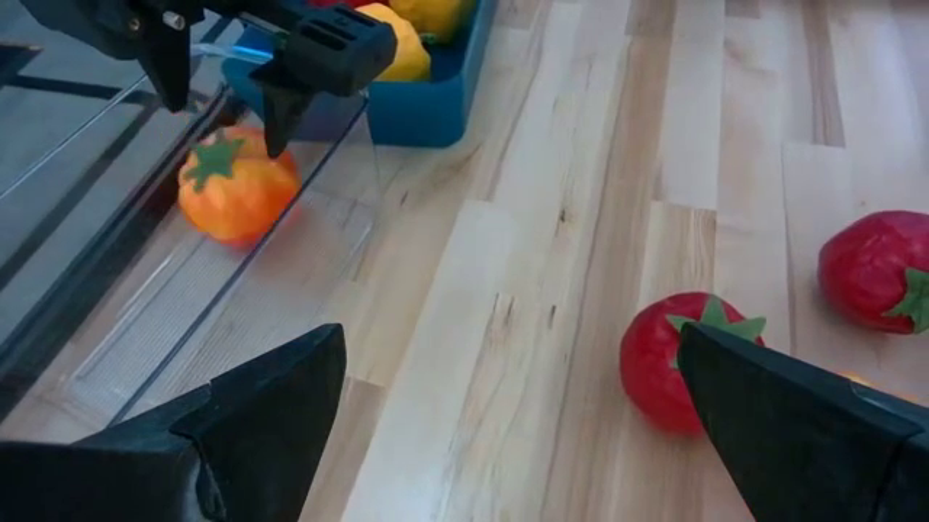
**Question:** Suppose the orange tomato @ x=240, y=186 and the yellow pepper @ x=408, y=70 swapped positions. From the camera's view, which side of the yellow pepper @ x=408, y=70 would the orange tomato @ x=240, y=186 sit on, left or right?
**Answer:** Right.

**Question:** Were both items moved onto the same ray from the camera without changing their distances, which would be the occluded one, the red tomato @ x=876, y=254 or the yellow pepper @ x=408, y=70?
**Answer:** The yellow pepper.

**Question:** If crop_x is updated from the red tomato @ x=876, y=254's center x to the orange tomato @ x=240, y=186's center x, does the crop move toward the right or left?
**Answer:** Left.

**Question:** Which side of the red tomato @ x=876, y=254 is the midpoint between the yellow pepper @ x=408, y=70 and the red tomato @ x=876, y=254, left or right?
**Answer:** Left.

